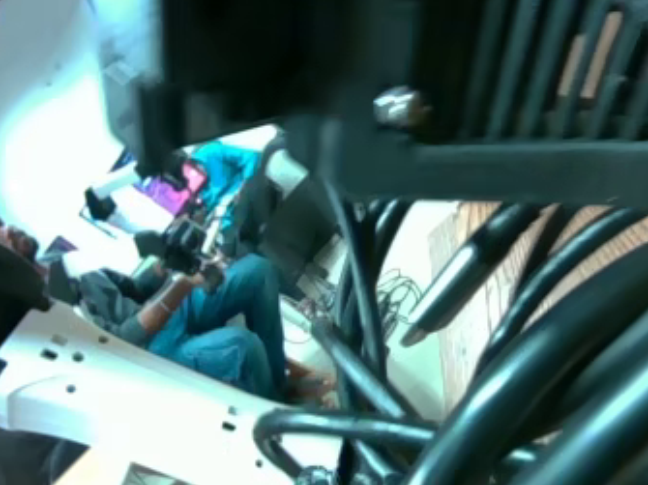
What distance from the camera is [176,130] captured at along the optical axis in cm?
10.4

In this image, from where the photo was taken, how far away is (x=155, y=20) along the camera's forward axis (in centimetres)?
9.5

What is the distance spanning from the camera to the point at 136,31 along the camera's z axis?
3.81 inches

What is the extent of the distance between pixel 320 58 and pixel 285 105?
0.012m

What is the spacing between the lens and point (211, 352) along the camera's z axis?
6.064ft

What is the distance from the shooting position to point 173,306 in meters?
2.105

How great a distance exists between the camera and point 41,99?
3.746m

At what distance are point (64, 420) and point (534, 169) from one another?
326mm

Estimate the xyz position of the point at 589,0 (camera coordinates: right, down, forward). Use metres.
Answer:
(0.034, -0.031, 0.079)

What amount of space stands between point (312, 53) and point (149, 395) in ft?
0.957

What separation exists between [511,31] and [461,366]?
22.99 inches

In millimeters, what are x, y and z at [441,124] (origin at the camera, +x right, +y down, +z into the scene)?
(19, -18, 98)

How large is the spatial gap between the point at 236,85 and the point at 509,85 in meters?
0.043

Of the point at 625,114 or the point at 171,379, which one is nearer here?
the point at 625,114

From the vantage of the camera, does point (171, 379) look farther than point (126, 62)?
Yes

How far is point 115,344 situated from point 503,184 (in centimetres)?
31.7

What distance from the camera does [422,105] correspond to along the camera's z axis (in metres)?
0.096

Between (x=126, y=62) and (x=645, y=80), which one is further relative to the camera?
(x=126, y=62)

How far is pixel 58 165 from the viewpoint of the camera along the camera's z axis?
3755mm

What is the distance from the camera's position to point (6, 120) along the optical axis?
372.2 cm

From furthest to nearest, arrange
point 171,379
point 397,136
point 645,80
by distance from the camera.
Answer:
point 171,379, point 397,136, point 645,80

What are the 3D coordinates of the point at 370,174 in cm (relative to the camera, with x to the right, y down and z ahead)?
(0.8, -1.1, 10.6)

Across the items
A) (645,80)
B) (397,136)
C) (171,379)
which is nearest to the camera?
(645,80)
